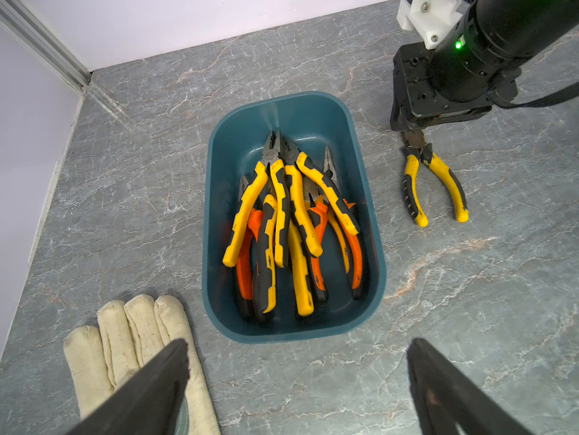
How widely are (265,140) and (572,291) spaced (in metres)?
0.358

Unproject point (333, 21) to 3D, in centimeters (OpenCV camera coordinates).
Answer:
(7.5, -31.5, 41.5)

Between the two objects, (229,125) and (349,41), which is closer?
(229,125)

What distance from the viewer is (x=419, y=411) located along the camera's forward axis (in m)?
0.079

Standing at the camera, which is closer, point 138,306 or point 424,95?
point 424,95

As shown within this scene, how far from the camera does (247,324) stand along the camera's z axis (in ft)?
0.811

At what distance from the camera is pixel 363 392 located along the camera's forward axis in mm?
232

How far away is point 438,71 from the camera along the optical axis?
20.0 cm

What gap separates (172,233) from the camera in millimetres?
328

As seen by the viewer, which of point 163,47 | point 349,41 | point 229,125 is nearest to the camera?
point 229,125

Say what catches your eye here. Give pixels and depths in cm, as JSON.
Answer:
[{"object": "storage box", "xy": [367, 211], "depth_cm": 22.3}]

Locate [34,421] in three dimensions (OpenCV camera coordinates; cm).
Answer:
(-28.5, 21.3, 27.8)

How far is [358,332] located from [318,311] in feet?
0.143

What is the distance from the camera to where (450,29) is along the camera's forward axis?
180 millimetres

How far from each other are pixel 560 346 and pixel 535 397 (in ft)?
0.163

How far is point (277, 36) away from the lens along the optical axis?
427 mm

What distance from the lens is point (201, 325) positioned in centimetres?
28.0

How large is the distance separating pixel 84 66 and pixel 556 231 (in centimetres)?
79.8
